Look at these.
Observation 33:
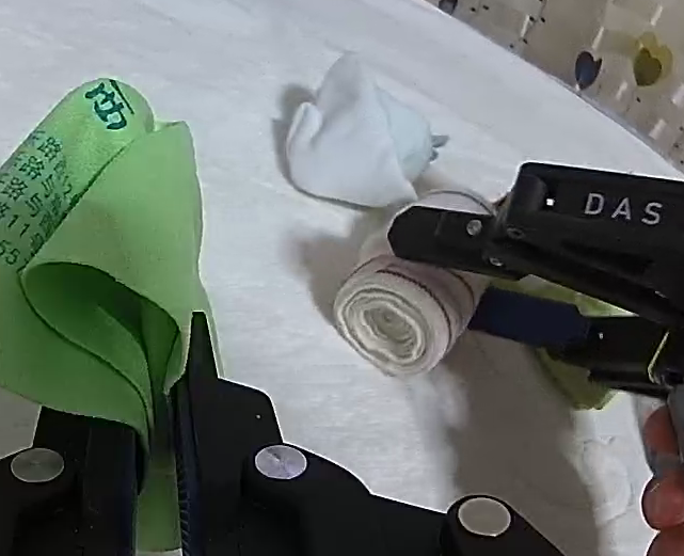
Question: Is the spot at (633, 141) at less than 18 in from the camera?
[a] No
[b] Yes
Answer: a

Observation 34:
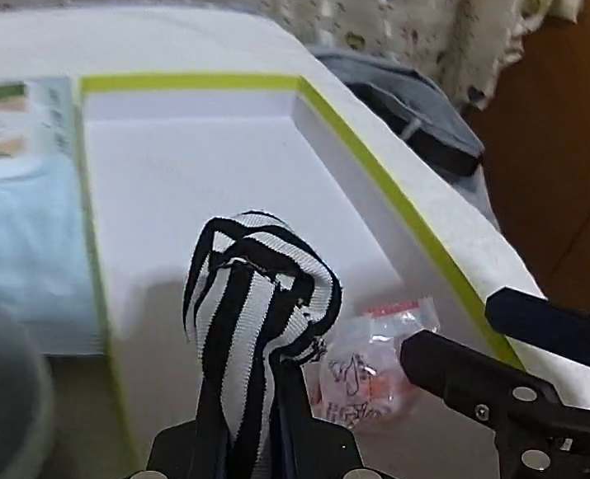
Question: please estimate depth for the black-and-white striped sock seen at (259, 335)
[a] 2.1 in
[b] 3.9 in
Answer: b

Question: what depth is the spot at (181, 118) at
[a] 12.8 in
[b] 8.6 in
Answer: a

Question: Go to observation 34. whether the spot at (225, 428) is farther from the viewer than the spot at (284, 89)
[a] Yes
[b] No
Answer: b

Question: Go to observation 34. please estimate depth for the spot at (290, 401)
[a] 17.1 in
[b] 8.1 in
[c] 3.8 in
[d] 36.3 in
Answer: c

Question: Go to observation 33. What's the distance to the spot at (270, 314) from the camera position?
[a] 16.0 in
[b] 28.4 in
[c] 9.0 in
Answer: c

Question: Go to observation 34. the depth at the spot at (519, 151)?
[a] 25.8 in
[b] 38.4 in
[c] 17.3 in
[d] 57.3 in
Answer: b

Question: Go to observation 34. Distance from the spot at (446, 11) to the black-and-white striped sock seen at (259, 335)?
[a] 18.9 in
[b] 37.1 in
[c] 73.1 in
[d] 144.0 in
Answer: b

